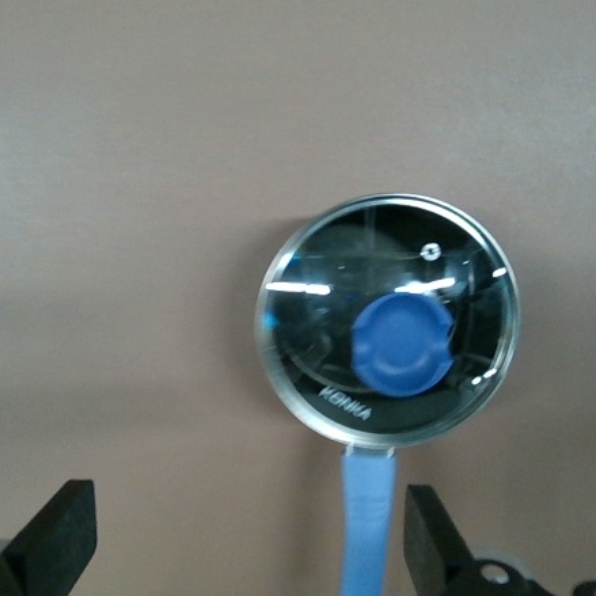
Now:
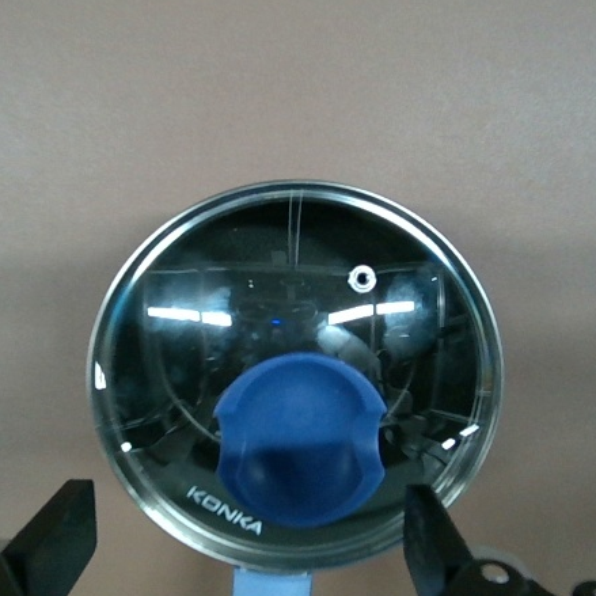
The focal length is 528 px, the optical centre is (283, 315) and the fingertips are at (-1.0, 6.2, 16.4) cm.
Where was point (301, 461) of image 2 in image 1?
[402, 357]
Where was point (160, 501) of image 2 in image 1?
[304, 401]
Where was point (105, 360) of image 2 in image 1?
[272, 310]
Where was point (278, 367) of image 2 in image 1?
[389, 299]
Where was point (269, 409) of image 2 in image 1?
[383, 325]
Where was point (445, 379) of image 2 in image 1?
[476, 330]
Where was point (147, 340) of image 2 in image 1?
[293, 298]
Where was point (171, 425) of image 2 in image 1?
[311, 350]
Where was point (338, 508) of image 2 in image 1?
[423, 385]
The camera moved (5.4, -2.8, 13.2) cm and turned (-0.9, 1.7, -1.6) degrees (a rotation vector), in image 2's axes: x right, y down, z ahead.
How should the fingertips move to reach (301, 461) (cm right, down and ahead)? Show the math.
In image 1: (402, 357)
Lens distortion: small
Corrected for the turn = (402, 357) rotated by (0.9, -1.7, 1.6) degrees = (384, 351)
Parallax in y = 351 - 461 = -110 px
Pixels from centre = 351 - 315 = 36 px
Depth = (focal length × move down - pixels from centre × move ahead) / parallax = (528 × (-2.8) - 36 × 13.2) / (-110) = (-1478.4 - 475.2) / (-110) = -1953.6 / (-110) = 17.8 cm
Right of the camera = (x - centre x) × depth / focal length = (301 - 283) × 17.8 / 528 = 0.6 cm
Down from the camera = (y - centre y) × depth / focal length = (461 - 315) × 17.8 / 528 = 4.9 cm
From the fingertips = (right, down, depth) - fingertips = (0.6, 4.9, 17.8) - (-1.0, 6.2, 16.4) = (1.6, -1.3, 1.4) cm
Between the fingers? maybe
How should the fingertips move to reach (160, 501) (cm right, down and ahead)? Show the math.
In image 1: (304, 401)
Lens distortion: small
Corrected for the turn = (304, 401) rotated by (0.9, -1.7, 1.6) degrees = (286, 393)
Parallax in x = 286 - 160 = 126 px
Pixels from centre = 286 - 283 = 3 px
Depth = (focal length × move right - pixels from centre × move ahead) / parallax = (528 × 5.4 - 3 × 13.2) / 126 = (2851.2 - 39.6) / 126 = 2811.6 / 126 = 22.3 cm
Right of the camera = (x - centre x) × depth / focal length = (160 - 283) × 22.3 / 528 = -5.2 cm
Down from the camera = (y - centre y) × depth / focal length = (501 - 315) × 22.3 / 528 = 7.9 cm
From the fingertips = (right, down, depth) - fingertips = (-5.2, 7.9, 22.3) - (-1.0, 6.2, 16.4) = (-4.2, 1.7, 5.9) cm
Between the fingers? no
